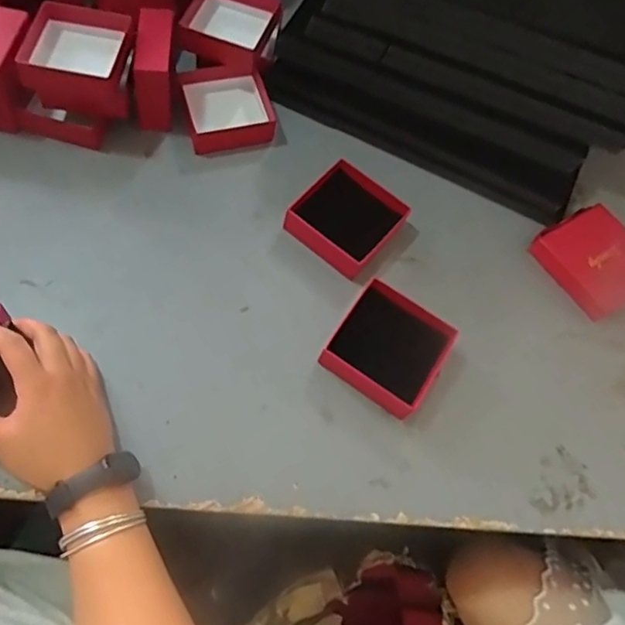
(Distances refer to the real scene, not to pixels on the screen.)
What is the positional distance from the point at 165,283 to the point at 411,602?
54.0 centimetres

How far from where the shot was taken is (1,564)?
513 millimetres

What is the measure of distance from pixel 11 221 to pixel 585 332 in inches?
22.46

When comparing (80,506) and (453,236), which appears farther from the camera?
(453,236)

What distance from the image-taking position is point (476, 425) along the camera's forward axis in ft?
1.778

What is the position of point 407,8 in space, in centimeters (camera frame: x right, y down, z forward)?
(9.4, -30.7, 57.5)

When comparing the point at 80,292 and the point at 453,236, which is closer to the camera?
the point at 80,292

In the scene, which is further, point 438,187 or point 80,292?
point 438,187

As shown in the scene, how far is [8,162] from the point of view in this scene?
56.6 centimetres

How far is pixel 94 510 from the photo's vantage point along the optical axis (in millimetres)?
404

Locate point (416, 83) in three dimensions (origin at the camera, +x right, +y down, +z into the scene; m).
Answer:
(0.111, -0.250, 0.629)

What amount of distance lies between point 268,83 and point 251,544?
0.486m

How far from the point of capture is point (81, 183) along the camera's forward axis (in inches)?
22.23

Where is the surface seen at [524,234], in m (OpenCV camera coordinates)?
(0.216, -0.084, 0.634)

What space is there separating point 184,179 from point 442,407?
33.1 cm

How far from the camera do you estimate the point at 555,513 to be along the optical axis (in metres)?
0.522

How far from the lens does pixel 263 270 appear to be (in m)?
0.569

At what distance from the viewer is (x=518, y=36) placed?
0.572 metres

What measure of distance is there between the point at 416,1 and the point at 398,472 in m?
0.441

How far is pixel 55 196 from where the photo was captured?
55.6 centimetres

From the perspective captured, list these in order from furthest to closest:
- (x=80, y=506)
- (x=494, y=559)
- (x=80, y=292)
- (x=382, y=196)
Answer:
(x=494, y=559) → (x=382, y=196) → (x=80, y=292) → (x=80, y=506)

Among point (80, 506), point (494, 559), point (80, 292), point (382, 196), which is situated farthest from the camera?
point (494, 559)

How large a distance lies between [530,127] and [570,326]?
0.208 m
